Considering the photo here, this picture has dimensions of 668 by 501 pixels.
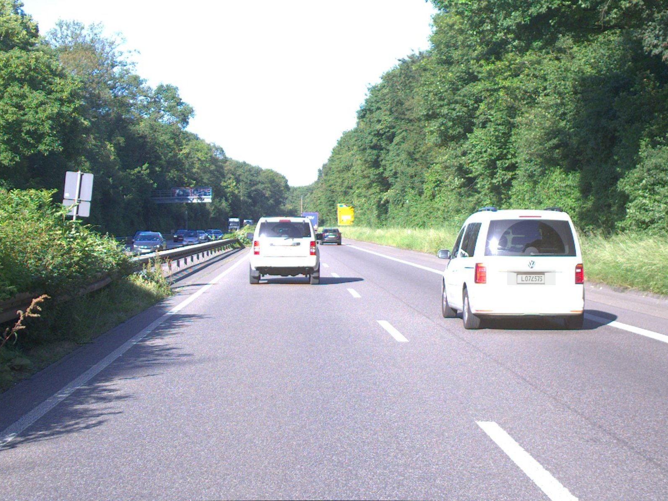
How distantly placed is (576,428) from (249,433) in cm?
246

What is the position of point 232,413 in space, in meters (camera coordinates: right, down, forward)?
(-0.81, 1.29, 11.46)

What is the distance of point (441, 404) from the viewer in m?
12.2

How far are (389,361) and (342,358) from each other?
592 millimetres

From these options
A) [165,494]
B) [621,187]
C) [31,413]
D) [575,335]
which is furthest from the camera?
[621,187]

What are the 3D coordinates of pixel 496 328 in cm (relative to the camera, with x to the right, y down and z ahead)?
(229, 110, 2029)

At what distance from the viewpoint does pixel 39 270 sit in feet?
51.1

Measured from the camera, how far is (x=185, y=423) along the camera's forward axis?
1090 cm

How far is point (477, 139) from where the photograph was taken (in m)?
75.2

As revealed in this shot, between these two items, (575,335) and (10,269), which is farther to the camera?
(575,335)

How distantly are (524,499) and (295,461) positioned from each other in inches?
65.8

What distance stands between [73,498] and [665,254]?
77.3 ft

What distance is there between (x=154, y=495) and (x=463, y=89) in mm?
71848

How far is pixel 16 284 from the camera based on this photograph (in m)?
13.5

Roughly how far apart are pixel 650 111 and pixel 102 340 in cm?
3332

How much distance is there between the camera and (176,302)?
87.7 ft

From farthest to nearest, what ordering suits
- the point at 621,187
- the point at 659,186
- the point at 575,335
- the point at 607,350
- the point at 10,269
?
the point at 621,187 > the point at 659,186 > the point at 575,335 > the point at 607,350 > the point at 10,269

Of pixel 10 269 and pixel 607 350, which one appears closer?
pixel 10 269

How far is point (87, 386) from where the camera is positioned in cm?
1319

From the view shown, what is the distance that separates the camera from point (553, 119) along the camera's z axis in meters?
57.6

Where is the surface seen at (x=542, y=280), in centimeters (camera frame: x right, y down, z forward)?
(288, 42, 1976)

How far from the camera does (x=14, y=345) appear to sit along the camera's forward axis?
14.9 metres

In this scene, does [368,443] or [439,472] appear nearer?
[439,472]
